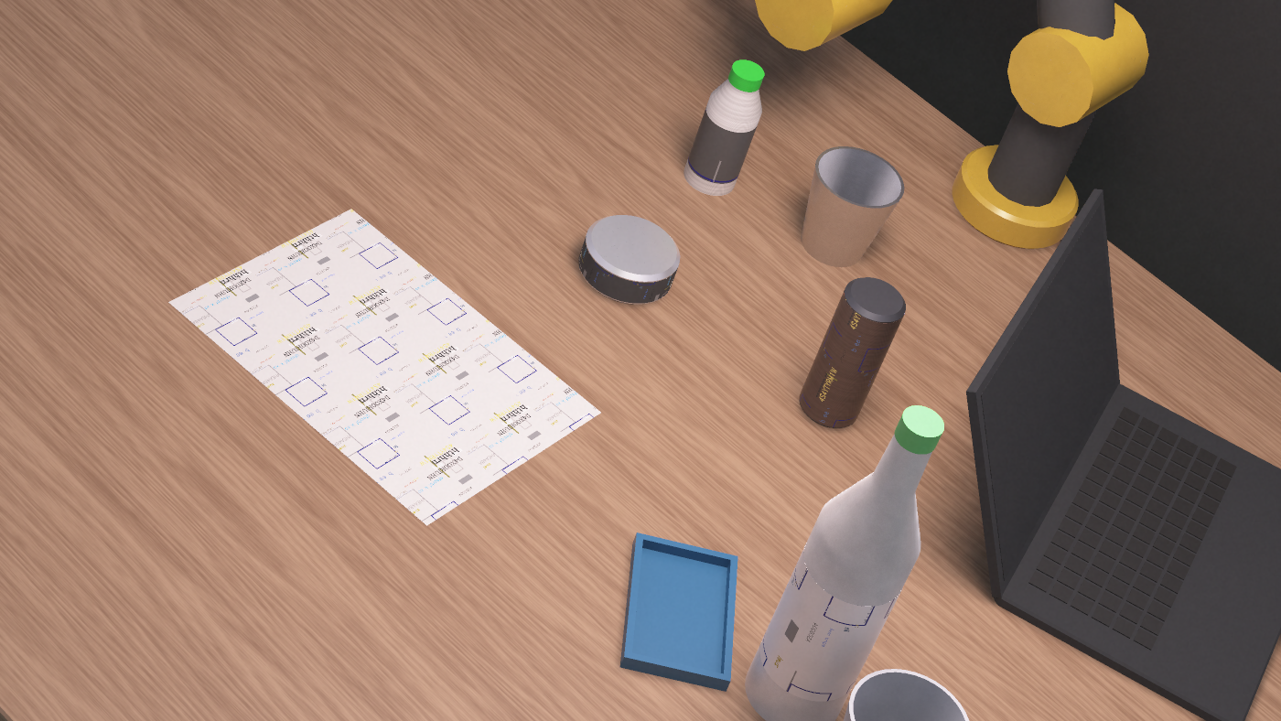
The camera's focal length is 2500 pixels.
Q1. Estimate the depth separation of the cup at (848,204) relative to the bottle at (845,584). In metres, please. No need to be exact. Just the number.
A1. 0.5

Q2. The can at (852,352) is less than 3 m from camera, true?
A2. Yes

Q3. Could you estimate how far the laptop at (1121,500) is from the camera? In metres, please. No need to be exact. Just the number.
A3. 2.1

